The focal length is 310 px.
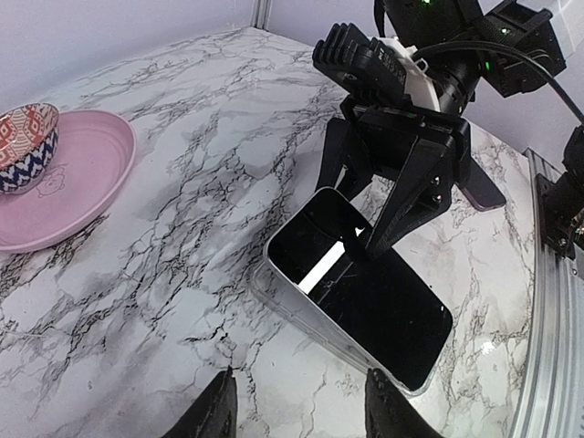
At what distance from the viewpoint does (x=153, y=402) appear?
0.506 ft

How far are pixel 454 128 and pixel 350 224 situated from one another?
0.094m

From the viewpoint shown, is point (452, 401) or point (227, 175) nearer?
point (452, 401)

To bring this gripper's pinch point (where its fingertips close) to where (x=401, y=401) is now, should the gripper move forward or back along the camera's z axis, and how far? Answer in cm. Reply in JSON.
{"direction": "back", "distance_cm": 2.3}

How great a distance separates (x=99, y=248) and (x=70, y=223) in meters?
0.040

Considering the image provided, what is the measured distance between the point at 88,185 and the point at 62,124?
0.375 ft

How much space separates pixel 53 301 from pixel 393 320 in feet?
0.808

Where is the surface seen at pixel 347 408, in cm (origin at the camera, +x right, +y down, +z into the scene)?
(3.2, 11.9, 17.5)

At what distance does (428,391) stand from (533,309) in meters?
0.170

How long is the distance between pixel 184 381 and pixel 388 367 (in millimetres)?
129

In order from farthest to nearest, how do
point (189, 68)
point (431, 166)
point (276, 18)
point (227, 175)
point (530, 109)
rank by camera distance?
point (276, 18)
point (530, 109)
point (189, 68)
point (227, 175)
point (431, 166)

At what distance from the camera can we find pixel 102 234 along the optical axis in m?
0.222

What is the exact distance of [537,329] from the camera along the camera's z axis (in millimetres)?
237

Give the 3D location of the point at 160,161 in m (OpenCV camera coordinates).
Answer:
(-0.139, -0.064, 0.287)

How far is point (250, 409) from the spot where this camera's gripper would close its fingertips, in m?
0.098

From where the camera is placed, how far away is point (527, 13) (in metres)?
0.168

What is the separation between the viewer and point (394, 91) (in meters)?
0.155

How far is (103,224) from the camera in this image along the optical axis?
228mm

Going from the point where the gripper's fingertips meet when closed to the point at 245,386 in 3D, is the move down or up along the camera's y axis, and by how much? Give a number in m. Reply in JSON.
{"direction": "down", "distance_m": 0.048}

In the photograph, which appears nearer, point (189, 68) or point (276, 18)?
point (189, 68)

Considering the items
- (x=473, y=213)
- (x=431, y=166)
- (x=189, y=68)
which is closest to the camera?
(x=431, y=166)

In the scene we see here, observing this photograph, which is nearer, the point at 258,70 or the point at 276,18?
the point at 258,70

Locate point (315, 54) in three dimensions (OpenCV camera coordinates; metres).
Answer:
(0.009, -0.088, 0.142)

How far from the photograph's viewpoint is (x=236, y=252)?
0.237 m

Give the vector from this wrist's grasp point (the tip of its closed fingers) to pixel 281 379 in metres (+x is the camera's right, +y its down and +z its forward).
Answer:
(-0.011, 0.046, 0.088)

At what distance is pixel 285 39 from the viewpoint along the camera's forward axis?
0.610 m

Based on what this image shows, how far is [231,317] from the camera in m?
0.202
